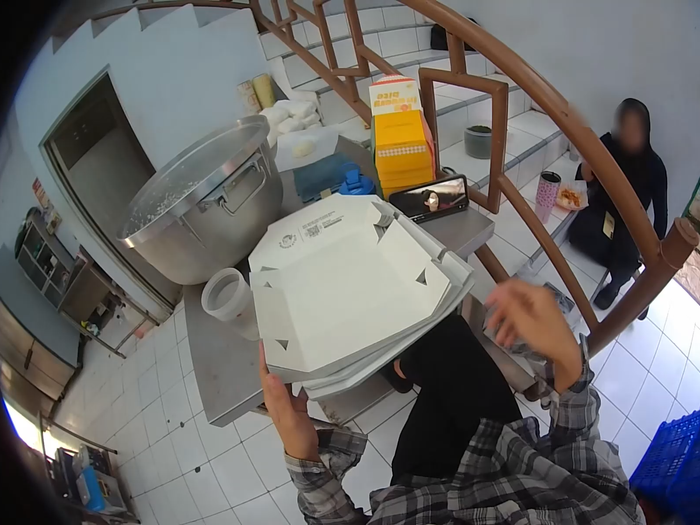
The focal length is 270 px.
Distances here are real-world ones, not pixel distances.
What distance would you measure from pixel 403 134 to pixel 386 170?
0.284 ft

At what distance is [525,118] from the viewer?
3.579ft

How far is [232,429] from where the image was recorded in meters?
1.140

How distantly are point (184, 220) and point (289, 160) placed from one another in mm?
623

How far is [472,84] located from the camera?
39.5 cm

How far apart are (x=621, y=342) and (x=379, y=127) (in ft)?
4.805

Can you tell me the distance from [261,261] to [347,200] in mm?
209

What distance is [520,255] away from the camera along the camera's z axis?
0.815 m

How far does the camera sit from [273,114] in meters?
1.108

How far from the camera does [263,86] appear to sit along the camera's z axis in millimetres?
1214

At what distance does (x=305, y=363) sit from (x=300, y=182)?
600 mm

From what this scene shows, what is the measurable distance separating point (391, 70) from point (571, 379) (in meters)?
0.777

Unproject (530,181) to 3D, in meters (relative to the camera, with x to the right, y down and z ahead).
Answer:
(0.799, -0.371, 0.972)

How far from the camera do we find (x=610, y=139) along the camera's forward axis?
0.633m

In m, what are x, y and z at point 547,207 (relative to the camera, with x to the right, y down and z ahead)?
(0.758, -0.219, 0.823)

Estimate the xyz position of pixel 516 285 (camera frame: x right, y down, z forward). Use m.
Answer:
(0.201, 0.029, 0.282)

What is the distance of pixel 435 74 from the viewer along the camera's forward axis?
461 millimetres

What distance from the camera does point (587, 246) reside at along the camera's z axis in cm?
88.2
